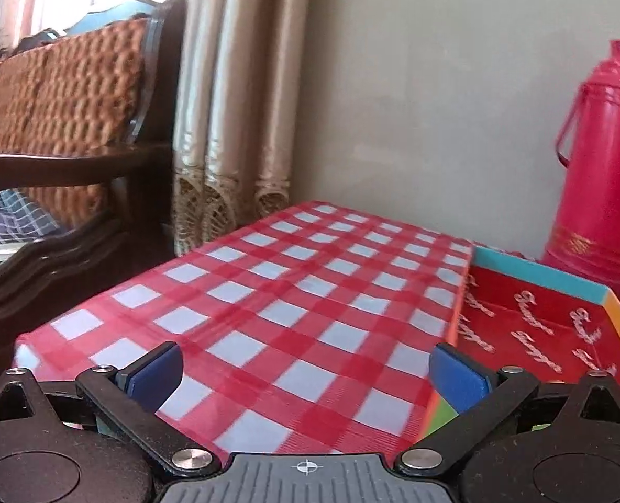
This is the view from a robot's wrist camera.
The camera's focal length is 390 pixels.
range pixel (323, 239) to pixel (475, 106) (millimetres) = 337
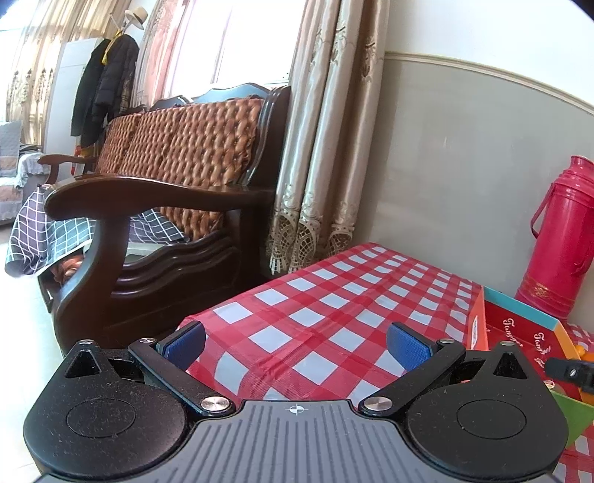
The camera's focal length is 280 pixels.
range pixel (375, 177) to pixel (184, 313) (millimetres) = 600
